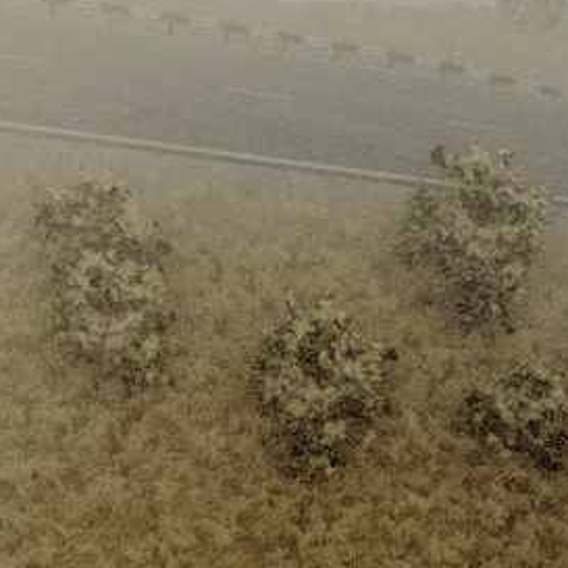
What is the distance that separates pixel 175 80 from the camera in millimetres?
21440

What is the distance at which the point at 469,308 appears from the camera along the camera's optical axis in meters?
14.7

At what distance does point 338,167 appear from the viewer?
19.1 meters

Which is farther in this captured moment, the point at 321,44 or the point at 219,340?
the point at 321,44

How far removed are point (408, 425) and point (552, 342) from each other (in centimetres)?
459

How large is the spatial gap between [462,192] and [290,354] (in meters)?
5.73

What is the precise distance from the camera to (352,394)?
11255 mm

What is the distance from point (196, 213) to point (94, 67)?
7545 mm

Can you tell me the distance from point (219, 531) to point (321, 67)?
1791 centimetres

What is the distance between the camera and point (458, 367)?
13.9m

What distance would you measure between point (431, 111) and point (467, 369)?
11506 mm

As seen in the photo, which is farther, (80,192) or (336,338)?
(80,192)

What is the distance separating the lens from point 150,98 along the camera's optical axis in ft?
66.8

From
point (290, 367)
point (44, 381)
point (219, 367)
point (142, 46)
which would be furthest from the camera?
point (142, 46)

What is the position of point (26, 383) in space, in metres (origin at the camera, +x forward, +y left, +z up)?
(12.64, 4.72, -1.86)

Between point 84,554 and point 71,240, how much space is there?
6350mm

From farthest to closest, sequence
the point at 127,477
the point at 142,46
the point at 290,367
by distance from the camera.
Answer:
the point at 142,46, the point at 127,477, the point at 290,367

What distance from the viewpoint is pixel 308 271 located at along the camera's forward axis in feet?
51.3

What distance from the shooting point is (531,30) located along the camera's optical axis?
99.6 feet

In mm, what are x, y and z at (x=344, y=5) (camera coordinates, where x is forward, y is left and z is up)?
(28845, -2703, 11957)

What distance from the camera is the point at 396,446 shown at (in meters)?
11.9

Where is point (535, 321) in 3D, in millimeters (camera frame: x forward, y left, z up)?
(15361, -6003, -896)

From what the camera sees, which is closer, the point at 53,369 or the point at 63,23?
the point at 53,369
